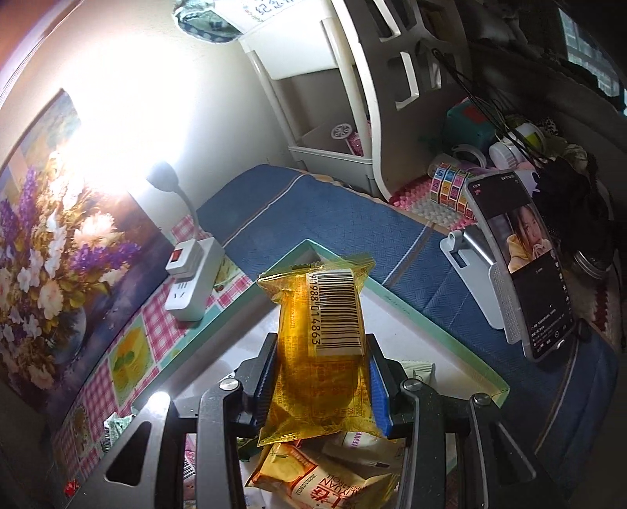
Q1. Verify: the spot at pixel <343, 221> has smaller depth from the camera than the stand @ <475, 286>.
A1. Nope

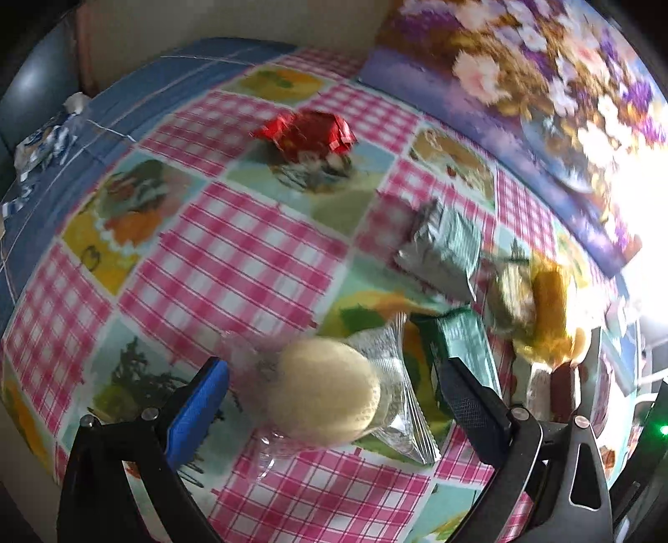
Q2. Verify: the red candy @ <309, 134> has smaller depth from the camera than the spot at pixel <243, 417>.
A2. Nope

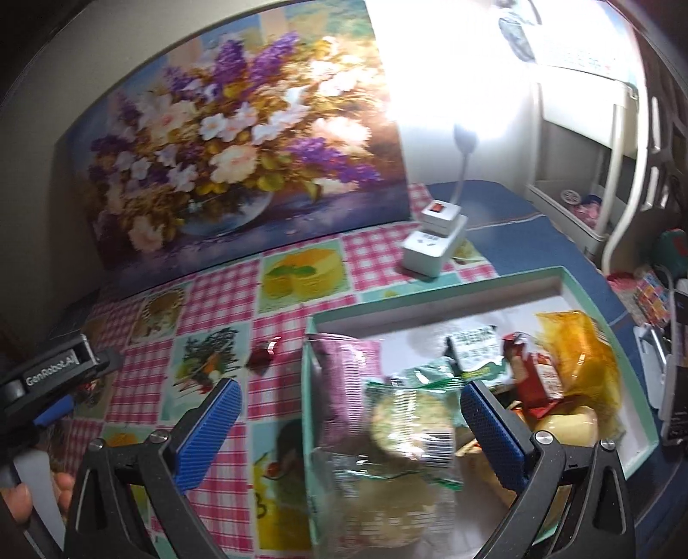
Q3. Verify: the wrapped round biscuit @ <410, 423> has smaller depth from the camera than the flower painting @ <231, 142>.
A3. Yep

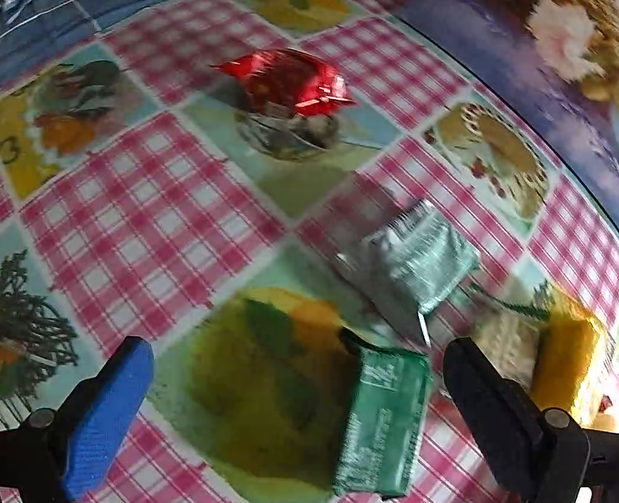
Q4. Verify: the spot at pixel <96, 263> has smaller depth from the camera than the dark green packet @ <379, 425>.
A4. Nope

